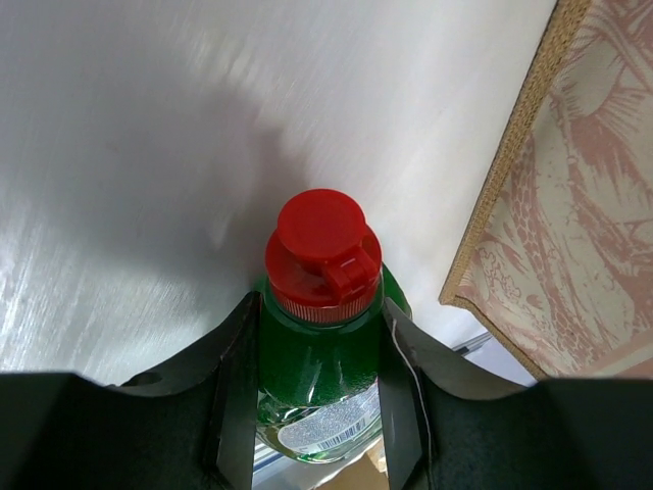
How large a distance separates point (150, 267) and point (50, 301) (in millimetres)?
24

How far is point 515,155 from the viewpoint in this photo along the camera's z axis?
0.642ft

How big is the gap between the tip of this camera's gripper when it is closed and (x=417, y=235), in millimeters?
85

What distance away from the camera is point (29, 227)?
0.08 m

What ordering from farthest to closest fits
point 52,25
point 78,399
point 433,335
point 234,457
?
point 433,335
point 234,457
point 52,25
point 78,399

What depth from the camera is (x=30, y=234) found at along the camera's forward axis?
0.08 m

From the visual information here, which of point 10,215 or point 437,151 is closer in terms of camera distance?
point 10,215

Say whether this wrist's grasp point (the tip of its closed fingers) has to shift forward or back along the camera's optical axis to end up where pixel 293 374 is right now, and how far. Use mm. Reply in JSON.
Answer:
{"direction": "back", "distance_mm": 32}

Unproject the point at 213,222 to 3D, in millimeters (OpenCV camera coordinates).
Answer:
(-32, -8, 112)

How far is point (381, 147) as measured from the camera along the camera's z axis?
0.444 ft

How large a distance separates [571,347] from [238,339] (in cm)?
19.6

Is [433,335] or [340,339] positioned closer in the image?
[340,339]

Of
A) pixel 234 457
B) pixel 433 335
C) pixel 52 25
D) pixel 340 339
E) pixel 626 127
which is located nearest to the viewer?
pixel 52 25

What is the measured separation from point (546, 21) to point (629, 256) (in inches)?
3.66

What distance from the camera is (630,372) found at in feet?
0.58

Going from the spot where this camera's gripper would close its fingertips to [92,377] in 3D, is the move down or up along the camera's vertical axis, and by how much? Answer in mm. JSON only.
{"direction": "down", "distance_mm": 23}

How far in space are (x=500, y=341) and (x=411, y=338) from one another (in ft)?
0.81

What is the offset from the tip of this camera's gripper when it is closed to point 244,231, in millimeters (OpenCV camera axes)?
(-24, -25, -26)

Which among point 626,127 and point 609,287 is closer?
point 626,127

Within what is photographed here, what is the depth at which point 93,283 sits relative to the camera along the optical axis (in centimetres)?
10.1

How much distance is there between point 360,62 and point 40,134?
7.4 cm

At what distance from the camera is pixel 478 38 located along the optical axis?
12.5cm

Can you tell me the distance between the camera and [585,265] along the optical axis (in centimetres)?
17.4

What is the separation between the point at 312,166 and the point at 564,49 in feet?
0.37

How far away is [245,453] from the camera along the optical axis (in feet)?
0.31

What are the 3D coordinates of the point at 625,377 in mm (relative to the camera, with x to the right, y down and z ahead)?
(26, 11, 34)

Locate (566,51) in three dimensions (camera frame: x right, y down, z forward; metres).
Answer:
(0.092, -0.076, 0.151)
